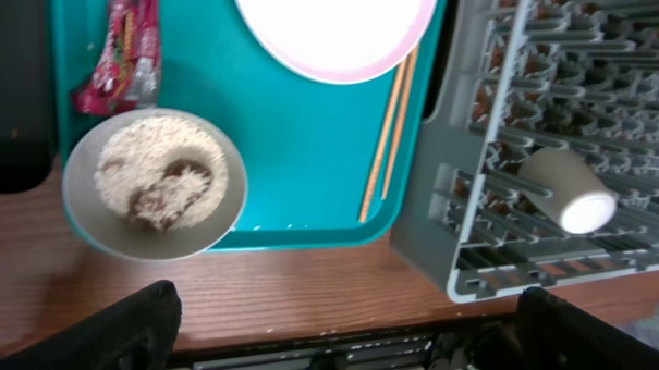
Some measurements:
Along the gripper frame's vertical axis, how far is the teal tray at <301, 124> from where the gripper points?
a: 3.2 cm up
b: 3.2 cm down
b
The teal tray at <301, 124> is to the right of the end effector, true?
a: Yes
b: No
b
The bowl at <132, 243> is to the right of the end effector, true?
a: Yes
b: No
b
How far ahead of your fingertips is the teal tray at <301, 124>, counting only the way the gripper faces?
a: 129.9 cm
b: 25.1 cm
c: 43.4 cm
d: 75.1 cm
b
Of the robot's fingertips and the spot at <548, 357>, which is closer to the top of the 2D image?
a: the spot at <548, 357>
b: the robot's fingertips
b
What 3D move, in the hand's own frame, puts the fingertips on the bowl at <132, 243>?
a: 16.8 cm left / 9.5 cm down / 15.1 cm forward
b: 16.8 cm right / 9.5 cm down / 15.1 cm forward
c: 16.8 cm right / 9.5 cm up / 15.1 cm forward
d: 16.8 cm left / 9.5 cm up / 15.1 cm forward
a
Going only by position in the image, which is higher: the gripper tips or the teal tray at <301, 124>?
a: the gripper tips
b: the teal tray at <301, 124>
b
